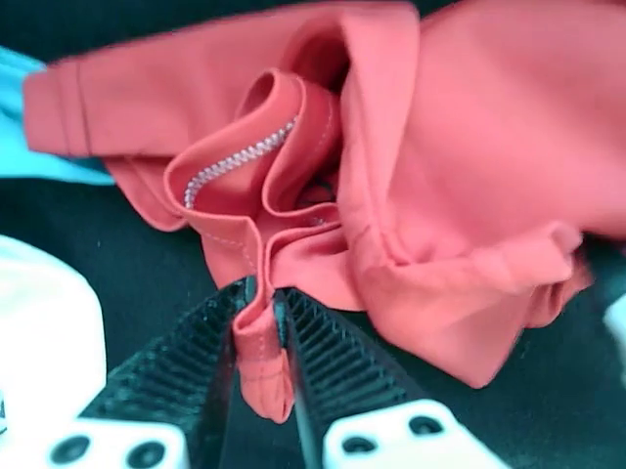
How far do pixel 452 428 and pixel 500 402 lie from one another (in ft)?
0.495

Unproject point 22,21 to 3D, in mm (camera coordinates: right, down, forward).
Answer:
(-134, -101, 203)

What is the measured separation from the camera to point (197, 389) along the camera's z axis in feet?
0.293

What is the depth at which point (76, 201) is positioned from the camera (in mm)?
213

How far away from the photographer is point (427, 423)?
0.263ft

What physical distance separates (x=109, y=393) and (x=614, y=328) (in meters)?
0.208

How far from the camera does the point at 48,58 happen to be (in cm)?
20.7

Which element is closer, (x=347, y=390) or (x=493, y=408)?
(x=347, y=390)

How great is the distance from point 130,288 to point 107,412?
0.474ft

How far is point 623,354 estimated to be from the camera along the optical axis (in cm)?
19.9

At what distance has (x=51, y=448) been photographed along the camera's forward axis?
6.9cm

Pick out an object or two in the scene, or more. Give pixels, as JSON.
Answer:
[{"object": "red shirt", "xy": [469, 147]}]

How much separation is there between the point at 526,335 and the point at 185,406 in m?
0.170

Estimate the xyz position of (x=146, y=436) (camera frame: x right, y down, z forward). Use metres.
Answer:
(-0.027, 0.032, 0.073)

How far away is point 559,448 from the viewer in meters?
0.206

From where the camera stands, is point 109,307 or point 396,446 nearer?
point 396,446

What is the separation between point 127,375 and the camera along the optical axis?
0.089 metres
